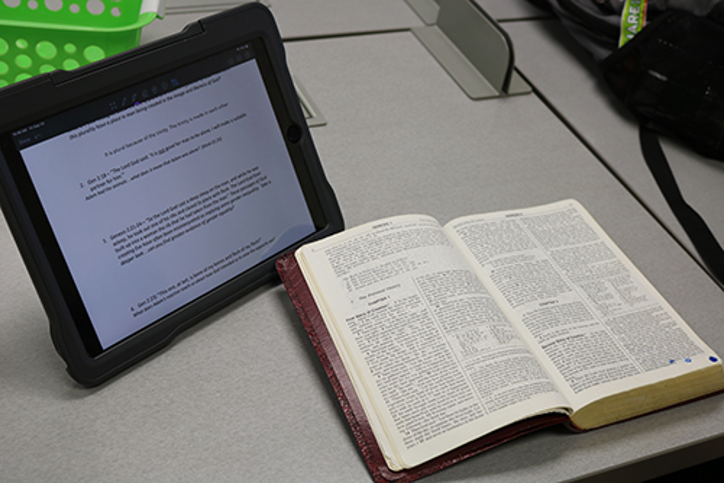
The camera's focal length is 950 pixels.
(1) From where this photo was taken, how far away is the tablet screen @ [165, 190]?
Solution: Estimated at 26.6in.
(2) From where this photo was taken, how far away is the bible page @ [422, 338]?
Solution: Estimated at 26.8in.
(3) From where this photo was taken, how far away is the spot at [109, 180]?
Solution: Estimated at 25.6in.
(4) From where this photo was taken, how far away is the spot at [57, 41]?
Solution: Estimated at 30.4in.
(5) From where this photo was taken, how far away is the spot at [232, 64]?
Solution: Estimated at 27.7in.
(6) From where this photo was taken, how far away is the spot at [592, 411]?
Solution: Estimated at 26.8in.
